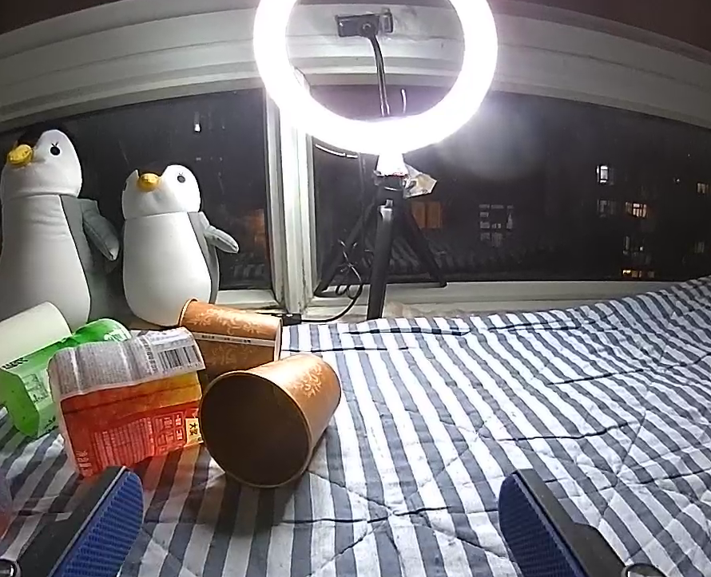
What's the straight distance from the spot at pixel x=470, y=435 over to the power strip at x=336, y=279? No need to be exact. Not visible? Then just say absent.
absent
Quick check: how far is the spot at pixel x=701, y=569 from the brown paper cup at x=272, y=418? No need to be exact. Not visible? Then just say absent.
287 millimetres.
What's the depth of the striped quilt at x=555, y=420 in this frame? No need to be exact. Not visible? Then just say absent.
357 millimetres.
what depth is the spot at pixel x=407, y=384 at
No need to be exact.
437 millimetres.
